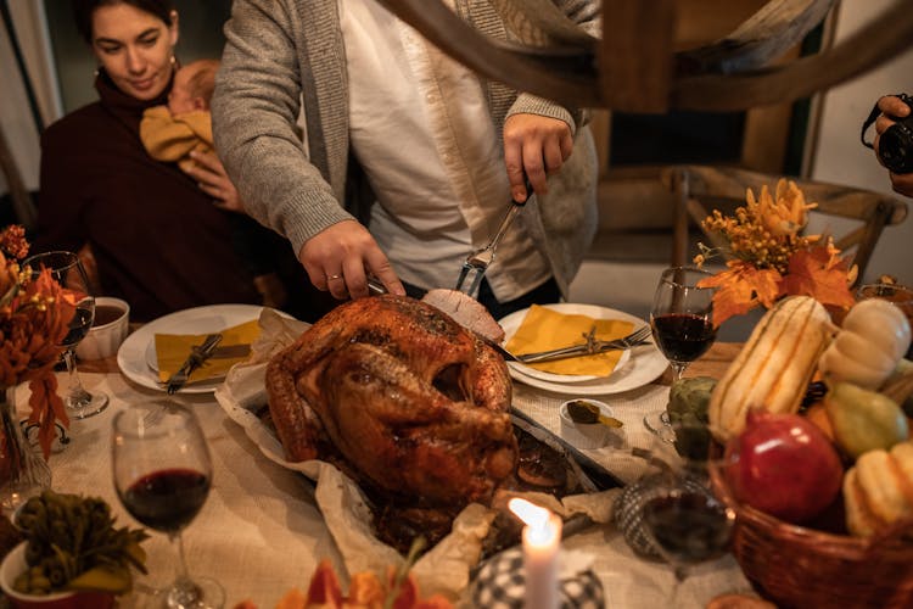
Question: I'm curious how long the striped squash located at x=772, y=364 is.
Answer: Roughly 0.20 m

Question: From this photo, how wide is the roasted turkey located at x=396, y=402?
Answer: Roughly 0.25 m

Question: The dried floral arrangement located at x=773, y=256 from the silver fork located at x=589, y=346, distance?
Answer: Roughly 0.40 m

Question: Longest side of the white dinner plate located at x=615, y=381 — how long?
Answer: Roughly 0.25 m

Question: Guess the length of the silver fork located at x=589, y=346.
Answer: Roughly 0.21 m

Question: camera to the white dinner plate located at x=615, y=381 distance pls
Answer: Roughly 1.86 m

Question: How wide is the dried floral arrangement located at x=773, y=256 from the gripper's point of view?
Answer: Roughly 0.21 m

